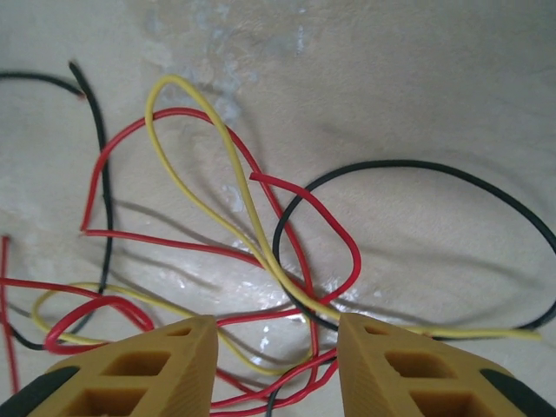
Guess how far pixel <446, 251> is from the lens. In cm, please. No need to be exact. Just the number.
15

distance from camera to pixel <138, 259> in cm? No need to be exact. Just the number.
18

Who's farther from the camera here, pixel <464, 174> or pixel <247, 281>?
pixel <247, 281>

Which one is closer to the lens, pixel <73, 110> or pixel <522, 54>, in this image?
pixel <522, 54>

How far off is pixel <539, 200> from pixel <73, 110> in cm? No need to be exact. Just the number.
22

